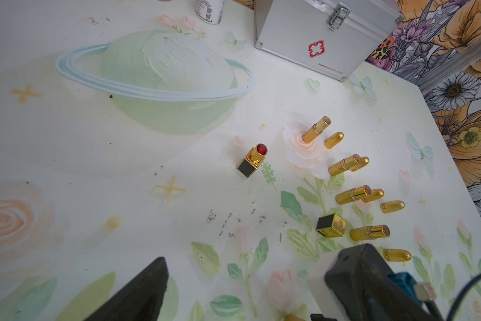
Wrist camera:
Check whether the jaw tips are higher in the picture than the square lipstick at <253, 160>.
no
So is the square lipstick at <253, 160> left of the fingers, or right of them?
left
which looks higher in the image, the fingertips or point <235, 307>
the fingertips
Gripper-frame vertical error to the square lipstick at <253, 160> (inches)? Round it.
down by 1 inch
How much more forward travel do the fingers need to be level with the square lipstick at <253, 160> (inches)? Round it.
6 inches
